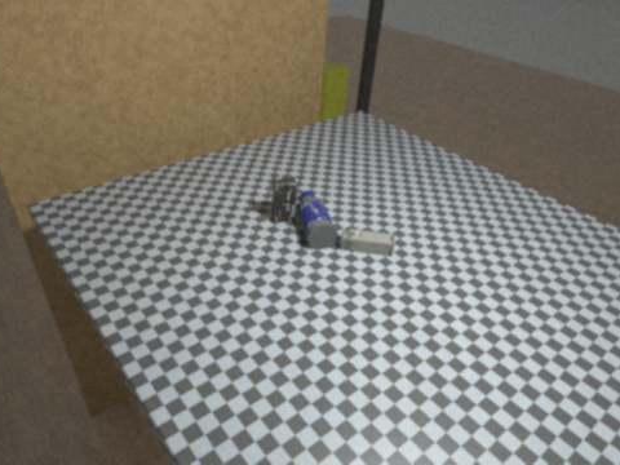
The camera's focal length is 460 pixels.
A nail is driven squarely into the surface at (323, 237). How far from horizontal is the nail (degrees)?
about 0 deg
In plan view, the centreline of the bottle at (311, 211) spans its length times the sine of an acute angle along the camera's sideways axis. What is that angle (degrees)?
about 15 deg
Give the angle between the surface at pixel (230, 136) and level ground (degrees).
about 90 deg
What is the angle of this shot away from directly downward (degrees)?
about 54 deg
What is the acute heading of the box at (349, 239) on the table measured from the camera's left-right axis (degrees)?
about 7 deg
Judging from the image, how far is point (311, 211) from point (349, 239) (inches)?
about 3.0 inches
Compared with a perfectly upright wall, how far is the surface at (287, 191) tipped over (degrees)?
about 0 deg
